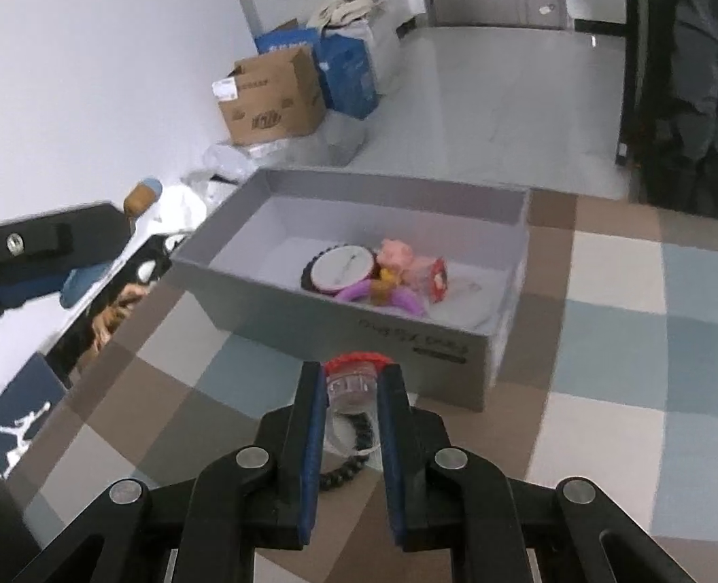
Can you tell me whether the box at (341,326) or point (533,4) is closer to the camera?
box at (341,326)
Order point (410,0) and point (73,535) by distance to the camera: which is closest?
point (73,535)
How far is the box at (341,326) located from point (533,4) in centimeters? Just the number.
242.8
